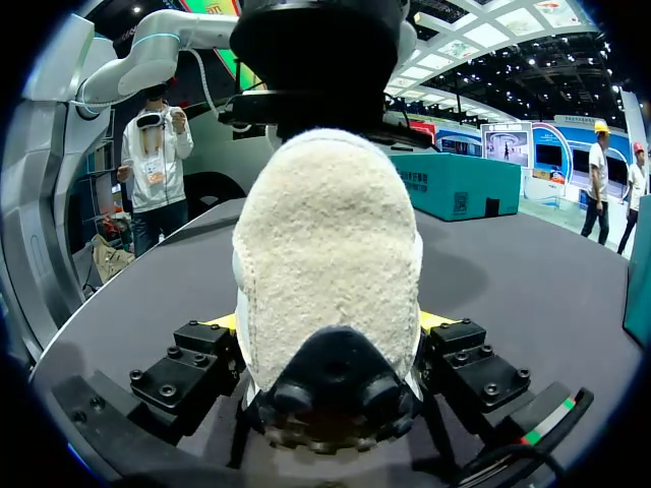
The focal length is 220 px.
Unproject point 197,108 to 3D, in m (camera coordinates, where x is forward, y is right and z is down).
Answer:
(2.101, -1.748, -1.665)

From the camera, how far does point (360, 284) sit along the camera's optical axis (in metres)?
0.061

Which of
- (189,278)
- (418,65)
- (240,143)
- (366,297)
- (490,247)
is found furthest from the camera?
(418,65)

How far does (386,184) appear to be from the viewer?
0.211 ft

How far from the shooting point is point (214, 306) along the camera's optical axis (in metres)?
0.177

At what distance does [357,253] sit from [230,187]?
265.1 centimetres

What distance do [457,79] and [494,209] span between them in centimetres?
668.5

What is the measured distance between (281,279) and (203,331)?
0.046 metres

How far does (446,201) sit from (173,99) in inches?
182.98

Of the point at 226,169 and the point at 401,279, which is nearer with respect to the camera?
the point at 401,279

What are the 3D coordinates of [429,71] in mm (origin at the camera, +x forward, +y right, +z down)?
(4418, 2885, -4693)

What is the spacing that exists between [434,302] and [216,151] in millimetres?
2726

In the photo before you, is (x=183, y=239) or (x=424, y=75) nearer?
(x=183, y=239)

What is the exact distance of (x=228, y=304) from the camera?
0.598 feet

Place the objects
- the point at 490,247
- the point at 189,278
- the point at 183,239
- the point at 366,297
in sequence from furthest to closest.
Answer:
the point at 183,239 → the point at 490,247 → the point at 189,278 → the point at 366,297

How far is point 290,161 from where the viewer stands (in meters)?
0.063

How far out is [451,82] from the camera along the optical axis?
449.1 cm

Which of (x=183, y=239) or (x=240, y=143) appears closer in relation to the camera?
(x=183, y=239)

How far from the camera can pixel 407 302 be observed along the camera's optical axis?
6.3 centimetres

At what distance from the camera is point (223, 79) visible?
3.517m

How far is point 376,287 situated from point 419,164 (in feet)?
1.612

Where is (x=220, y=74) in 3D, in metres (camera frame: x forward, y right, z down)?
(3.438, -2.500, -3.633)

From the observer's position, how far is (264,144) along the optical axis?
2.311 meters
